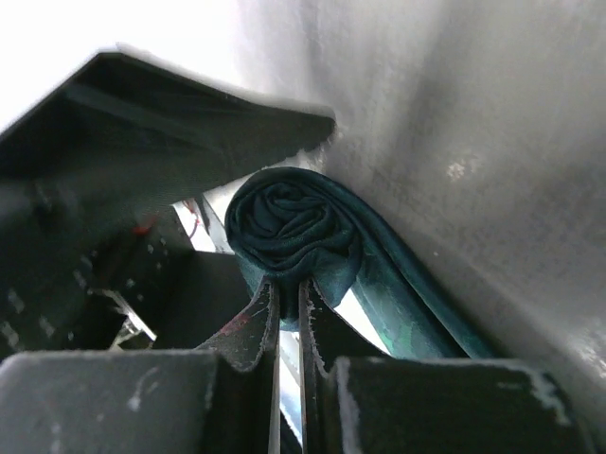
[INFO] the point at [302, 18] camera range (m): 0.116
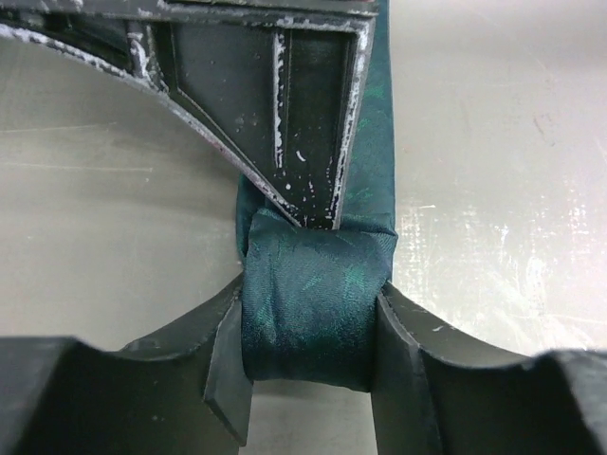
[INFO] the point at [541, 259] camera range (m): 0.166
